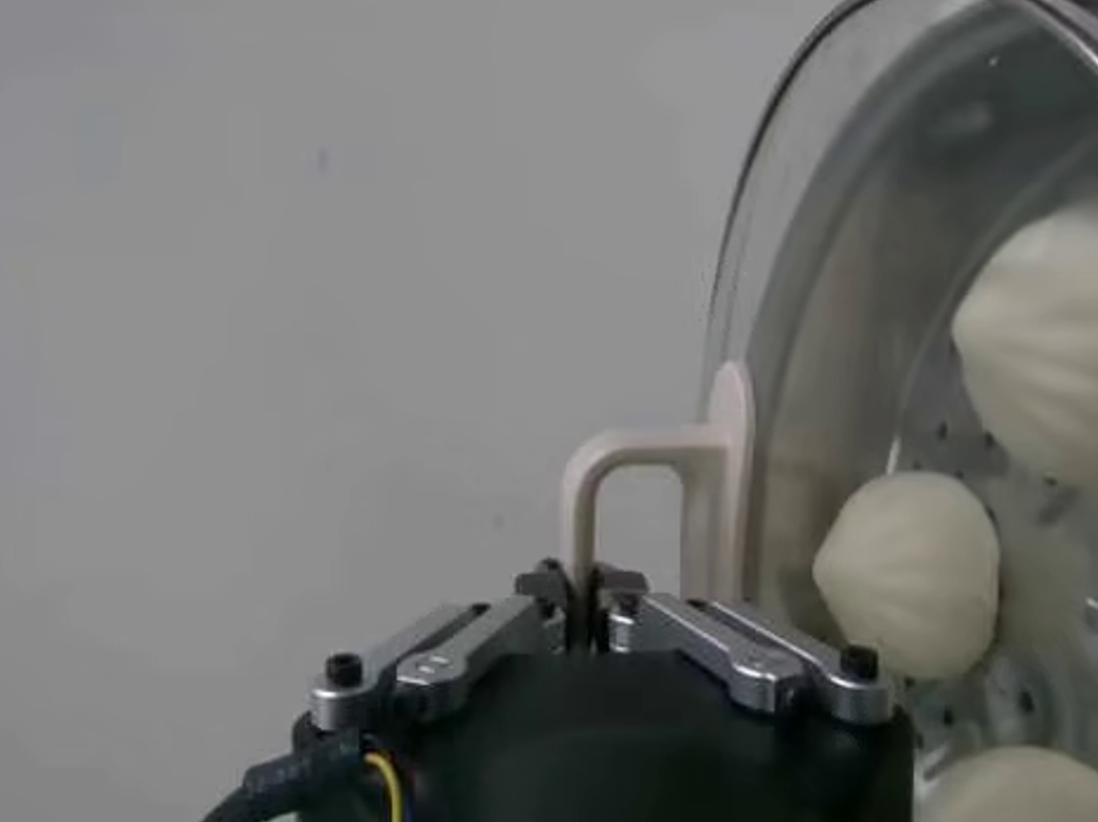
[INFO] width of the steamed baozi at (910, 556): 62mm
[INFO] depth reading for the steamed baozi at (910, 556): 273mm
